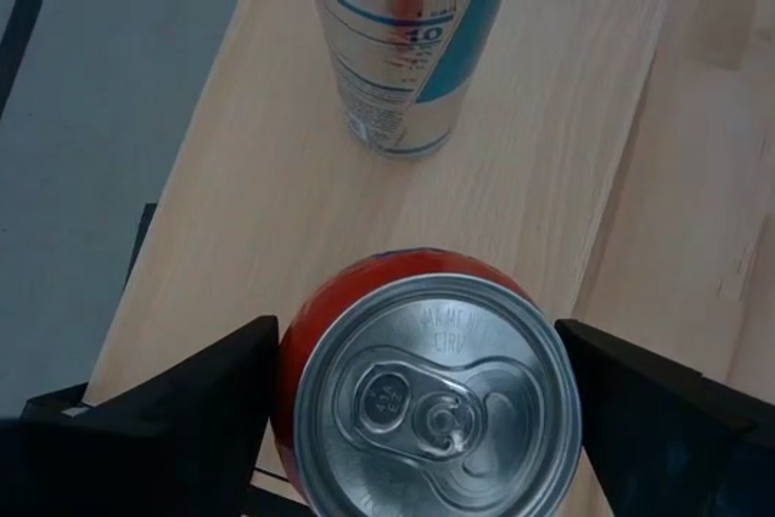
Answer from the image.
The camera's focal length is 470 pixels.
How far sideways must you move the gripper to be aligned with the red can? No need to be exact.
4 mm left, roughly.

